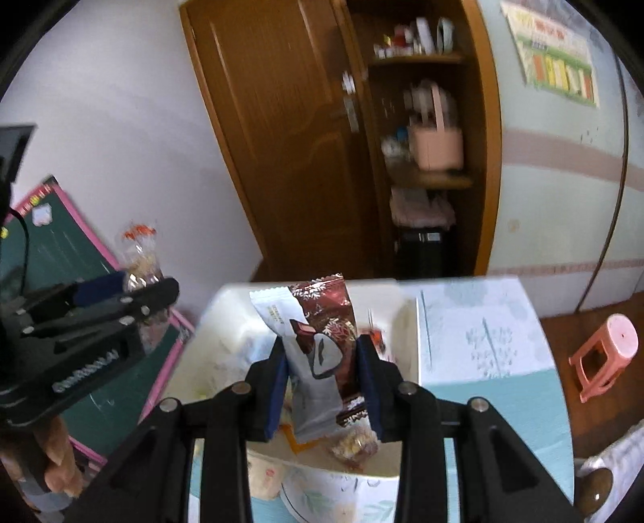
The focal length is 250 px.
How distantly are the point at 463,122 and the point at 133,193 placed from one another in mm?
1236

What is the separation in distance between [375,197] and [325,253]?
0.528 m

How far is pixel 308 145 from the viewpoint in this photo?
1.206 m

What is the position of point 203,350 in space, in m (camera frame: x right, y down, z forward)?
(-0.183, 0.113, 0.335)

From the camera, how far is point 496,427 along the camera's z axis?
0.164 ft

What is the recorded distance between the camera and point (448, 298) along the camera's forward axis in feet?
1.249

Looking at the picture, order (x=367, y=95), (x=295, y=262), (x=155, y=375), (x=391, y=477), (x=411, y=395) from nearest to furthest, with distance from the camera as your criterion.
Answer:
(x=411, y=395) → (x=391, y=477) → (x=155, y=375) → (x=367, y=95) → (x=295, y=262)

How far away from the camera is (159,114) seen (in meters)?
0.767

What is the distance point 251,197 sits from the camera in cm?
147.9

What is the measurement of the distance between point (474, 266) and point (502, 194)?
0.947ft

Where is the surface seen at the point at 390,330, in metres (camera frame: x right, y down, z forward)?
(0.103, 0.082, 0.360)

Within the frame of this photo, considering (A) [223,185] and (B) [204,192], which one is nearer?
(B) [204,192]

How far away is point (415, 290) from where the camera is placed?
41.7cm

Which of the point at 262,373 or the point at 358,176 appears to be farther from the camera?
the point at 358,176

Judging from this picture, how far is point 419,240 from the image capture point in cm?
100.9

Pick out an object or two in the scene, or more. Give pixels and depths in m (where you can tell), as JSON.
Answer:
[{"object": "white bin", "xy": [342, 483], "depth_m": 0.208}, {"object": "pink stool", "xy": [608, 350]}, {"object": "clear bag", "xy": [139, 257]}]

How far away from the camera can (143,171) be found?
2.481ft

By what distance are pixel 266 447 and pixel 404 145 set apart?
3.858ft
